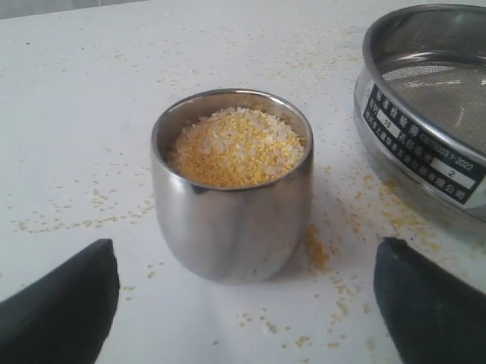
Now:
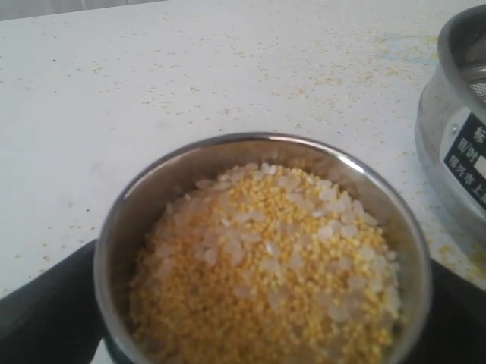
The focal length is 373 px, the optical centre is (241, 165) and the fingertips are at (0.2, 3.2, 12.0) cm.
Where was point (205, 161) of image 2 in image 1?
[204, 106]
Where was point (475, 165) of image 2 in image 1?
[377, 115]
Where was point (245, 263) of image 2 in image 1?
[225, 153]
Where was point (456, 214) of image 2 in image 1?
[374, 154]
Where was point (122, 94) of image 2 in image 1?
[140, 75]
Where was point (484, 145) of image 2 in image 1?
[381, 102]
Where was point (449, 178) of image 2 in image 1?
[365, 126]
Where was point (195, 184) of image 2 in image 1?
[198, 118]
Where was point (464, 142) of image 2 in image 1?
[372, 101]
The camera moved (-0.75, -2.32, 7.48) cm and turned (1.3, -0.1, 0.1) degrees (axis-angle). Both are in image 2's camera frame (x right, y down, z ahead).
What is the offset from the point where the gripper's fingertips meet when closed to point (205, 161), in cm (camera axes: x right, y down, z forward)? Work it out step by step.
Match in image 1: (204, 106)
Lens distortion: small
Without the rotation = (204, 106) rotated by (-1.3, 0.1, -0.1) degrees = (205, 115)
Shift in y = 115 - 161 = -46 px
Pixels from centre = 115 - 165 = -50 px
Depth = (focal length * move down - pixels from centre * move ahead) / shift = (373 * (-2.32) - (-50) * 7.48) / (-46) = (-865.36 - (-374)) / (-46) = -491.36 / (-46) = 10.7 cm
Right of the camera = (x - centre x) * depth / focal length = (205 - 241) * 10.7 / 373 = -1.0 cm
Down from the camera = (y - centre y) * depth / focal length = (161 - 165) * 10.7 / 373 = -0.1 cm
From the fingertips = (right, down, depth) - fingertips = (-1.0, -0.1, 10.7) - (0.2, 3.2, 12.0) = (-1.2, -3.3, -1.3) cm
Would the fingertips close on that exact spot? no
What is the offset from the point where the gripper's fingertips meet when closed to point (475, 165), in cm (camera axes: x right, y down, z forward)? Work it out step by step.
Match in image 1: (377, 115)
Lens distortion: small
Without the rotation = (377, 115) rotated by (-1.3, 0.1, -0.1) degrees = (377, 123)
Shift in x = 377 - 475 = -98 px
Pixels from centre = 377 - 241 = 136 px
Depth = (focal length * move right - pixels from centre * move ahead) / shift = (373 * (-0.75) - 136 * 7.48) / (-98) = (-279.75 - 1017.28) / (-98) = -1297.03 / (-98) = 13.2 cm
Right of the camera = (x - centre x) * depth / focal length = (475 - 241) * 13.2 / 373 = 8.3 cm
Down from the camera = (y - centre y) * depth / focal length = (165 - 165) * 13.2 / 373 = 0.0 cm
From the fingertips = (right, down, depth) - fingertips = (8.3, 0.0, 13.2) - (0.2, 3.2, 12.0) = (8.1, -3.2, 1.2) cm
Would the fingertips close on that exact spot? no
